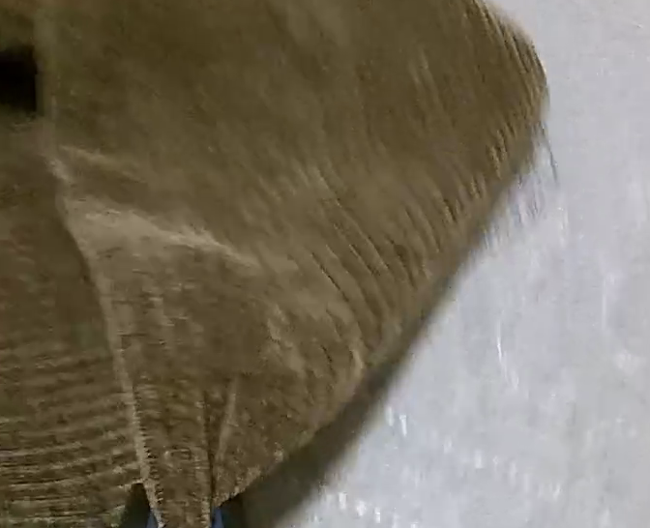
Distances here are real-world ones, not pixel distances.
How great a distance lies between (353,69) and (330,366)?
5.30 inches

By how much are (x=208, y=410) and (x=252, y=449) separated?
0.51 inches

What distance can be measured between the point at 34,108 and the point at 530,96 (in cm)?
20.0

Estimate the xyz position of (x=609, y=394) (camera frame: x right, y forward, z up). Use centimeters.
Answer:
(9.9, 23.3, -4.2)

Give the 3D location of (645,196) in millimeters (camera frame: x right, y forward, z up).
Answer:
(153, 319, 34)

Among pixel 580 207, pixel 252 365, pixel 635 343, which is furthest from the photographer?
pixel 580 207

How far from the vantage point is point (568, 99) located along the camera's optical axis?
366mm

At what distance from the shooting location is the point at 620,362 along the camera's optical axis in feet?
0.80

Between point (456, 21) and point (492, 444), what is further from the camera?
point (456, 21)

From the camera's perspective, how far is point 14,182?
237 mm

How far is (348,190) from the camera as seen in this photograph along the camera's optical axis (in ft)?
0.76

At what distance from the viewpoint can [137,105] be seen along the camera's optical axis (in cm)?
24.2

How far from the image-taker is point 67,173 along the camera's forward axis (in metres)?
0.23

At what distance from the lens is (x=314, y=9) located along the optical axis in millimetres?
270

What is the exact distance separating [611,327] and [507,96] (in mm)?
100

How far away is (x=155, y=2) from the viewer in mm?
246

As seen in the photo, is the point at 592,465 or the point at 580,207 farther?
the point at 580,207

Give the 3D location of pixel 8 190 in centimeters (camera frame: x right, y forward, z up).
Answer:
(-10.9, 23.4, 2.7)

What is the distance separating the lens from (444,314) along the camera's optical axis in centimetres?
23.7

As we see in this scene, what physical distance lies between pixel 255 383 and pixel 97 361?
4.8 cm

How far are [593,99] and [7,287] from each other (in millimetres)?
311

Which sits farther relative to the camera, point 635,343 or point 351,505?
point 635,343

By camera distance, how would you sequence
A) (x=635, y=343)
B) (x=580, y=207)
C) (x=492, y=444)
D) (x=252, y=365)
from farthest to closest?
(x=580, y=207) → (x=635, y=343) → (x=492, y=444) → (x=252, y=365)
